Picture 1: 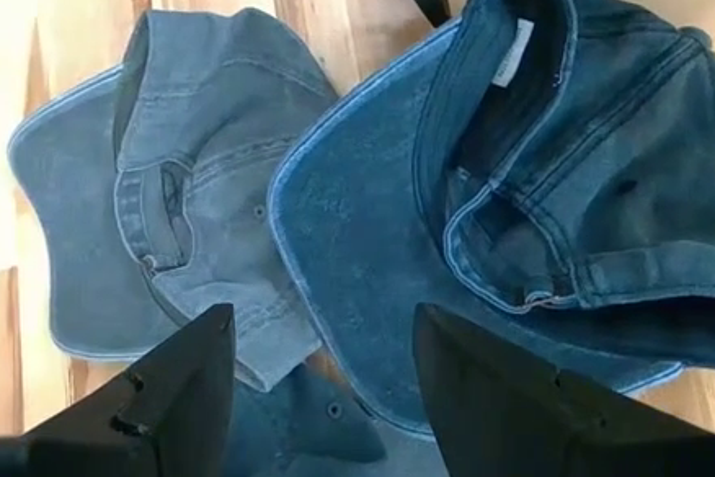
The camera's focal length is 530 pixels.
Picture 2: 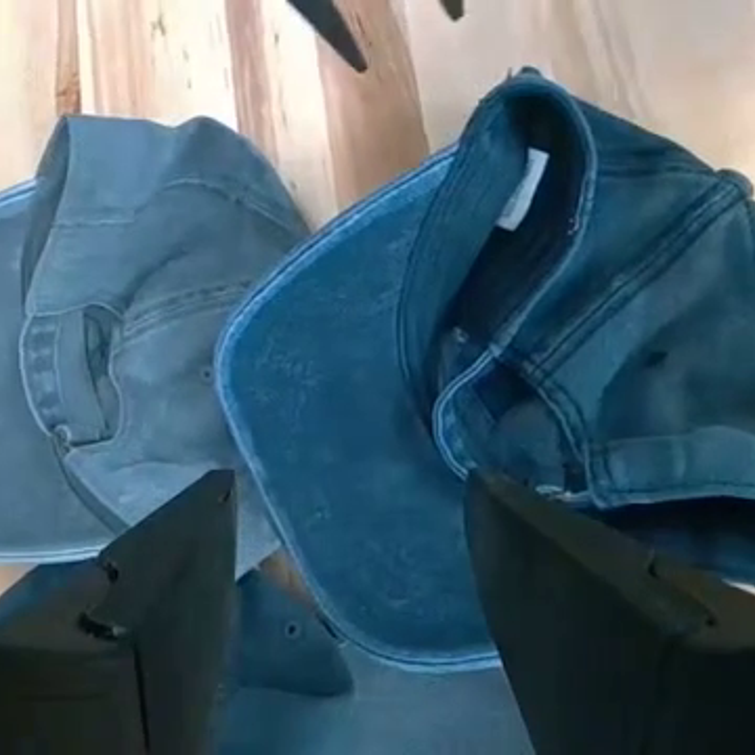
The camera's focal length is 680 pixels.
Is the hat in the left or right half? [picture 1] Right
